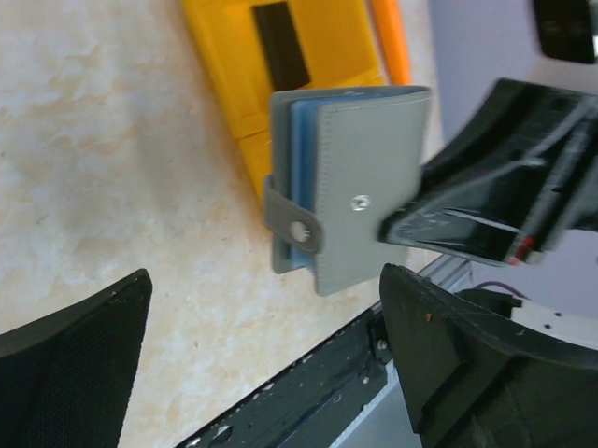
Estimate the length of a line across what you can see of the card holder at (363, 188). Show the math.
Actual span ≈ 8.0 cm
Edge pixels: (264, 183), (413, 194)
Span in pixels = √((413 - 264)² + (194 - 183)²) = 149 px
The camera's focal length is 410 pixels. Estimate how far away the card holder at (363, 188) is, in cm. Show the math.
Distance = focal length × actual span / span in pixels = 410 × 8.0 / 149 = 22.0 cm
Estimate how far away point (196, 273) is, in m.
0.34
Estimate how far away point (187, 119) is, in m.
0.34
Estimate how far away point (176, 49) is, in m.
0.33
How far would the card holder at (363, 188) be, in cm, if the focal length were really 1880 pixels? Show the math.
Distance = focal length × actual span / span in pixels = 1880 × 8.0 / 149 = 100.9 cm
